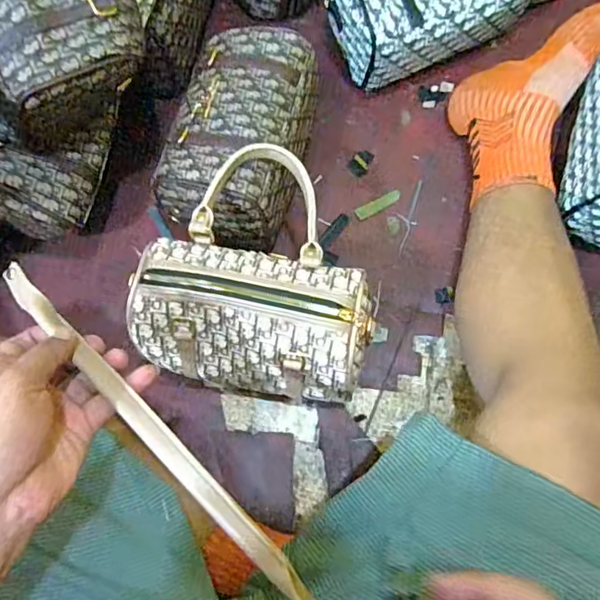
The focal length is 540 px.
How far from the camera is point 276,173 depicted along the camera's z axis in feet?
1.86

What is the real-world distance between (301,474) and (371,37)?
1.627ft

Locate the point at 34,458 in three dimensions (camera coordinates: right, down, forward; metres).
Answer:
(-0.152, 0.091, 0.302)

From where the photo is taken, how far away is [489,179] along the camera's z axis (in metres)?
0.62

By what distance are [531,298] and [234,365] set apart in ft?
0.92

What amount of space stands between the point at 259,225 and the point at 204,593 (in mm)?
349

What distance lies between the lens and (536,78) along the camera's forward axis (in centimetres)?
64.1

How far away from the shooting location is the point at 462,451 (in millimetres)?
416

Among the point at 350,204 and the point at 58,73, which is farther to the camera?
the point at 350,204

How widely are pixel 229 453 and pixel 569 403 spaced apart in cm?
33.2

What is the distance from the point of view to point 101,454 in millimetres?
448

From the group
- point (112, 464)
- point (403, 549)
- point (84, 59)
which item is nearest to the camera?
point (403, 549)

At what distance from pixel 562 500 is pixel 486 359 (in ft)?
0.49

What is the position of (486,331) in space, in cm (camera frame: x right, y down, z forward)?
(17.0, 3.1, 50.9)

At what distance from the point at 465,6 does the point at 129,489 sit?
63.4 cm

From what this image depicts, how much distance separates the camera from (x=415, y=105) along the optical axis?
73.0cm

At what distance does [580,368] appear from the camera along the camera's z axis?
1.471 feet

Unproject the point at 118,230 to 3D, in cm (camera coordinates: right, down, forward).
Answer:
(-24.0, -9.0, 70.8)

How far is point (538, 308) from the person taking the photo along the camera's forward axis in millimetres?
496

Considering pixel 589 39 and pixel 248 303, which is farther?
pixel 589 39

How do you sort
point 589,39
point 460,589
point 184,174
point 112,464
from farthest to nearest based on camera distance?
point 589,39 → point 184,174 → point 112,464 → point 460,589

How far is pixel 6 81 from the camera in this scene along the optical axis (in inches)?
19.00

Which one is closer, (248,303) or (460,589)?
(460,589)
